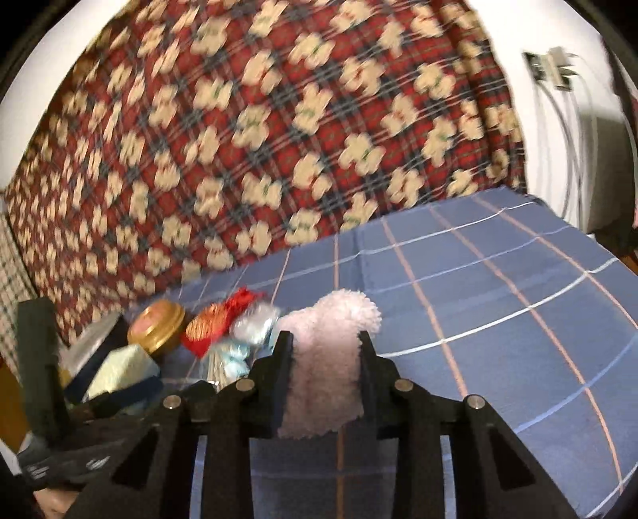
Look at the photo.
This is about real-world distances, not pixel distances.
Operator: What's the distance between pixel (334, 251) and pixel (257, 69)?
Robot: 341 millimeters.
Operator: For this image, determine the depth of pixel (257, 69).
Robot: 288 millimeters.
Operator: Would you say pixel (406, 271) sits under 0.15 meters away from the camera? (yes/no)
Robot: No.
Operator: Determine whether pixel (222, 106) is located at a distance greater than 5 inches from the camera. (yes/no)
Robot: Yes.
